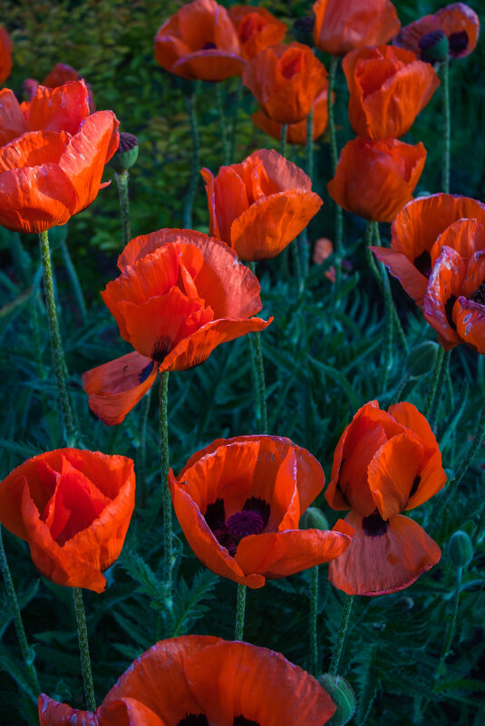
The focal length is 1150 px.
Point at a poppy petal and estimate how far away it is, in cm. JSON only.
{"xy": [383, 557], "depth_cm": 67.5}
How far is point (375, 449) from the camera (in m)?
0.641
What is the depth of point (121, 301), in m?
0.644
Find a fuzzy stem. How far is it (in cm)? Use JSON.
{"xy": [57, 342], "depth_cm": 77.1}
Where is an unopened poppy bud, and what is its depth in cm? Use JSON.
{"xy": [339, 698], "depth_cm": 63.3}
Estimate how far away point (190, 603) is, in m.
0.772
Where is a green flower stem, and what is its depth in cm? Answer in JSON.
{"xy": [166, 487], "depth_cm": 70.3}
